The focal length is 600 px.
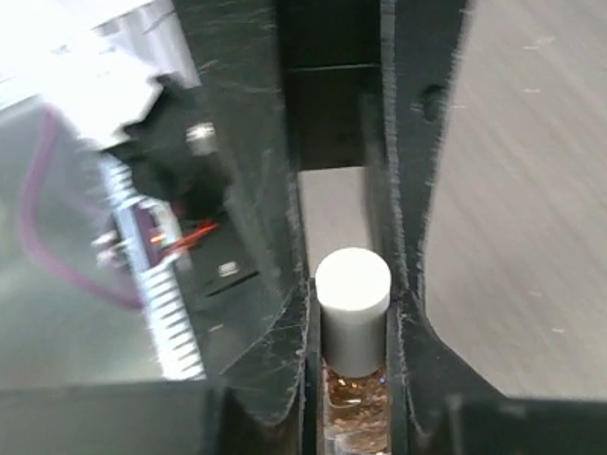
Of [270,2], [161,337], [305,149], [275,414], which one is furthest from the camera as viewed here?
[161,337]

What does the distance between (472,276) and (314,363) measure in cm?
41.3

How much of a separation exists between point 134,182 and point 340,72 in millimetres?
365

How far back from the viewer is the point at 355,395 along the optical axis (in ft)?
0.460

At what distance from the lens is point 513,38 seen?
0.586 meters

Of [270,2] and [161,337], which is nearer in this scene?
[270,2]

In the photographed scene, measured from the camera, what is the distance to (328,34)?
0.151m

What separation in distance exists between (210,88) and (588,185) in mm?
447

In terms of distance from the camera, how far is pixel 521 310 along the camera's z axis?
461 mm

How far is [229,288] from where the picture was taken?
0.538m

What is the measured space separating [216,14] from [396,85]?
0.140 feet

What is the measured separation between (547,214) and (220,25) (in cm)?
43.0

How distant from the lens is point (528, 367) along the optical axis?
1.442 ft

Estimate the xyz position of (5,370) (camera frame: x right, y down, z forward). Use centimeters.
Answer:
(-26.9, 13.0, 57.0)

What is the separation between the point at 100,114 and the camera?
1.443ft

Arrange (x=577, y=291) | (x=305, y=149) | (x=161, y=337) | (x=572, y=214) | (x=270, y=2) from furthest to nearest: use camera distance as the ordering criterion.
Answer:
(x=161, y=337), (x=572, y=214), (x=577, y=291), (x=305, y=149), (x=270, y=2)

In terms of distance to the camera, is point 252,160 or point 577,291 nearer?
point 252,160

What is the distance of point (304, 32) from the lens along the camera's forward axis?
151 mm

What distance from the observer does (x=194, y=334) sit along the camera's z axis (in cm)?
53.1

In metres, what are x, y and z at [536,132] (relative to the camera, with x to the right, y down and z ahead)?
(0.216, -0.088, 0.530)

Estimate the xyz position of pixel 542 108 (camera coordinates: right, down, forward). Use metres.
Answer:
(0.226, -0.113, 0.540)

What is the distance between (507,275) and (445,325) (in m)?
0.067

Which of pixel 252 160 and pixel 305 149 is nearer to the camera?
pixel 252 160
